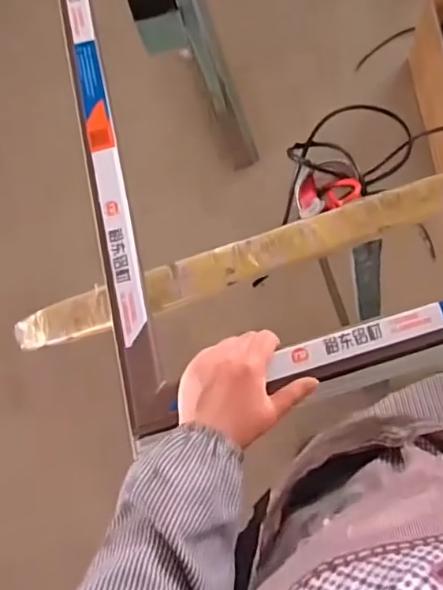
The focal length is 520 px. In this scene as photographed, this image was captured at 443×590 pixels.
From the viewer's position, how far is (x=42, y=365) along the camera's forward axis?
2.023 meters

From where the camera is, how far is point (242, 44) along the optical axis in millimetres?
1671

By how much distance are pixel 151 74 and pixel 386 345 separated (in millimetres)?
1318

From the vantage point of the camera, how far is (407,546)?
300mm

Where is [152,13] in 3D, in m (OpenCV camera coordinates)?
(-0.156, -0.629, 1.072)

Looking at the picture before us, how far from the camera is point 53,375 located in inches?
80.60

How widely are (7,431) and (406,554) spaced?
6.347 feet

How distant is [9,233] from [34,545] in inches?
42.50

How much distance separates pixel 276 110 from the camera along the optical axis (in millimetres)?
1759

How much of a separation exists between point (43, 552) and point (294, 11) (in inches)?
76.69

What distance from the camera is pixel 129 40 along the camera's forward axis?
1482 mm

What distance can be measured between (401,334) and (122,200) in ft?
1.143

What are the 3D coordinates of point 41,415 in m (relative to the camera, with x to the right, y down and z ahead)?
(-0.595, 0.361, 2.048)

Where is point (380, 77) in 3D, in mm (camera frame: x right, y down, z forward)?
(537, -737, 1594)

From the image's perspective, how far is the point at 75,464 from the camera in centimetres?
207.1

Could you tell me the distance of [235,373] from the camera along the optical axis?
529mm

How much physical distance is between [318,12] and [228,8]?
1.017 ft

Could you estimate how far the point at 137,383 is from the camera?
0.588 metres
